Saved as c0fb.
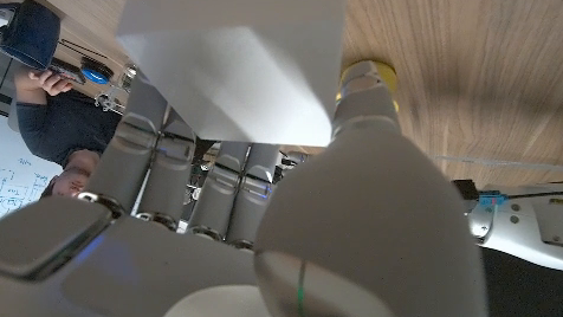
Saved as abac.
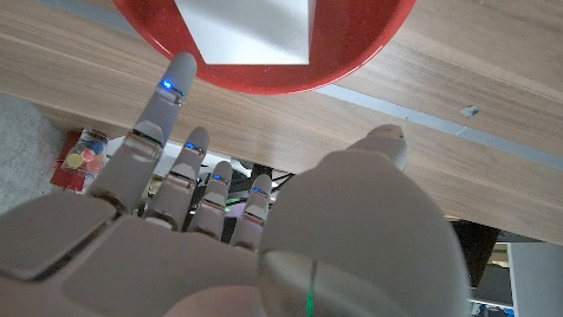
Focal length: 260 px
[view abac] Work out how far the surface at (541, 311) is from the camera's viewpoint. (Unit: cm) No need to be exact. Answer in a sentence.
The camera is 156 centimetres from the surface at (541, 311).
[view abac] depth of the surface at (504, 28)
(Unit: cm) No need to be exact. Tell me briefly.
Looks like 21 centimetres.
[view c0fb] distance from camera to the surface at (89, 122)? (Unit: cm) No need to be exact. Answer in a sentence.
I'd say 110 centimetres.
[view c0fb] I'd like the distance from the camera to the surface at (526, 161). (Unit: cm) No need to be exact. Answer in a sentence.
I'd estimate 52 centimetres.
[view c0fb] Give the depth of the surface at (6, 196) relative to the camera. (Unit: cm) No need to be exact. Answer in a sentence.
I'd estimate 133 centimetres.
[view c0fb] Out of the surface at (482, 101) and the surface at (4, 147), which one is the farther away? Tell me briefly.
the surface at (4, 147)
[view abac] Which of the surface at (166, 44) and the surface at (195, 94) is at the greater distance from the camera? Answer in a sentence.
I'd go with the surface at (195, 94).
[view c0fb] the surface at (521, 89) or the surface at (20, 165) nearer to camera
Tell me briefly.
Going with the surface at (521, 89).
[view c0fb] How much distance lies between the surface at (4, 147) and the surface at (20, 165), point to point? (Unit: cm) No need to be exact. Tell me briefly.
Around 12 centimetres, point to point.
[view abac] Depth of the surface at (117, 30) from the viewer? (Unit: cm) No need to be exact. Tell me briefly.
About 24 centimetres.
